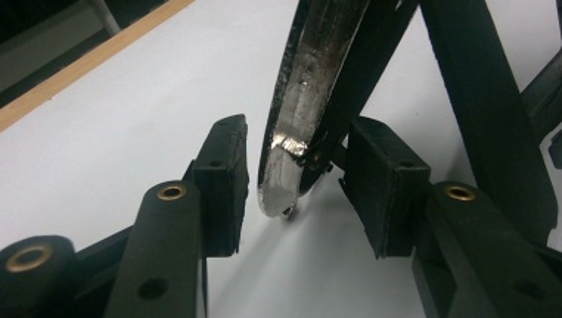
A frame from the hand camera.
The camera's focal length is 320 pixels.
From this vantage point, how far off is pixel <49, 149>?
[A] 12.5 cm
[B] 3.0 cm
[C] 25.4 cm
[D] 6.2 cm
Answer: [C] 25.4 cm
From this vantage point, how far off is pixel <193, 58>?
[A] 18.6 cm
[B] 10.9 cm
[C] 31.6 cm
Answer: [C] 31.6 cm
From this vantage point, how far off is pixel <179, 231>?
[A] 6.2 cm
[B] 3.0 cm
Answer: [A] 6.2 cm
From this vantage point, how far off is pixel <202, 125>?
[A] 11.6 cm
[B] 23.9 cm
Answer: [B] 23.9 cm
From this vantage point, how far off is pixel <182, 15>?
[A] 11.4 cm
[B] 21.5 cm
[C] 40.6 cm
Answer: [C] 40.6 cm
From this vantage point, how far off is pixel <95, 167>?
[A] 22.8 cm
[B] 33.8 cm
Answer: [A] 22.8 cm
